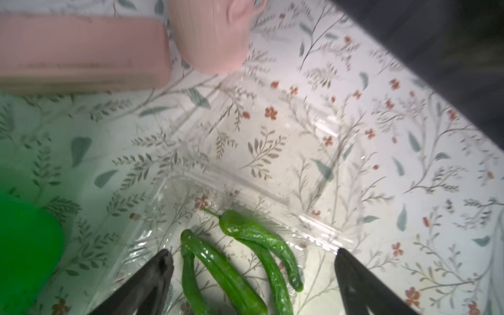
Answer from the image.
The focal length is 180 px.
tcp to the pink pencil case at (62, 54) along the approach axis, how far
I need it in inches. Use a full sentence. Along where the gripper points, the separation between its tips and the pink pencil case at (62, 54) is 5.1in.
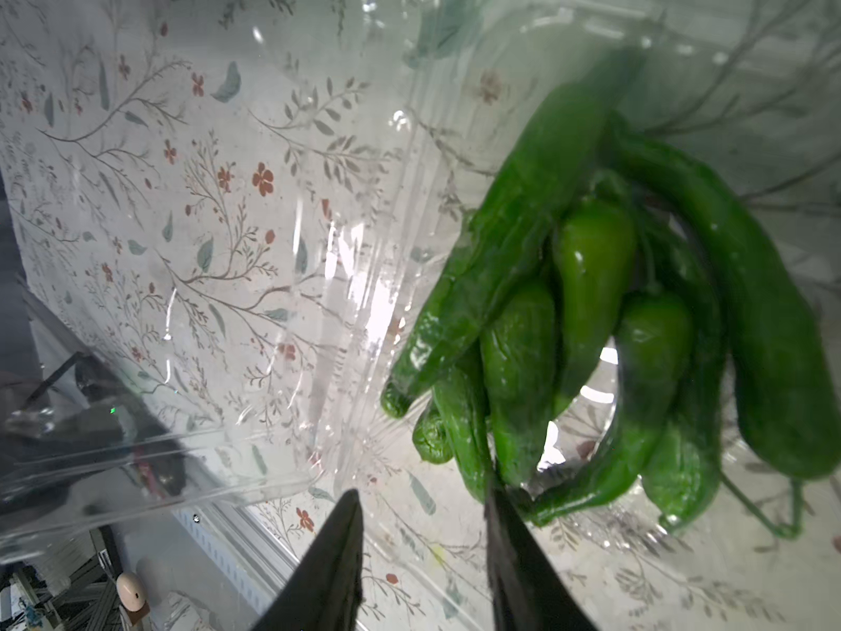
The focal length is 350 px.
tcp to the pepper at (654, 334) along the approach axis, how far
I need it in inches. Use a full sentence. Along where the gripper points, the separation between its tips and the pepper at (654, 334) is 0.4in.
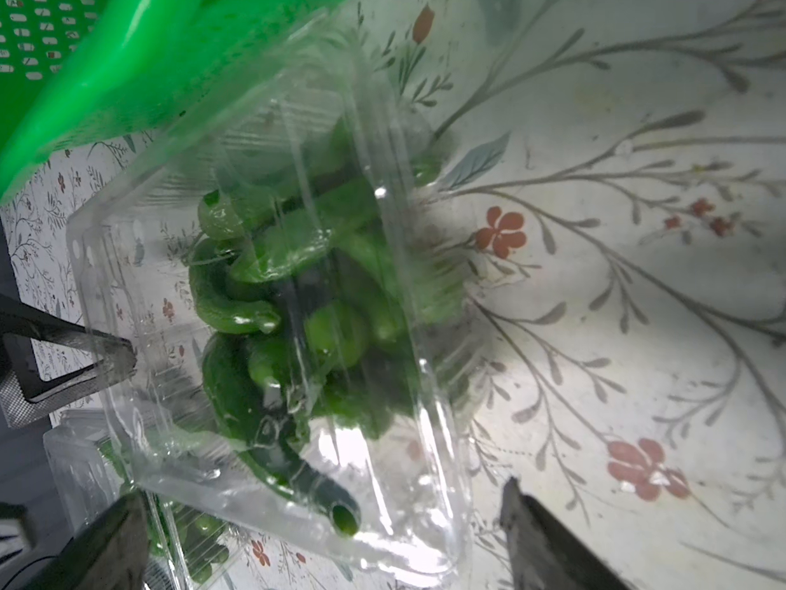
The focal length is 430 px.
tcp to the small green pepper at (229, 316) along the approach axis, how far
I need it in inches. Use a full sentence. Along where the gripper points, the separation between its tips and the small green pepper at (229, 316) is 2.8in.
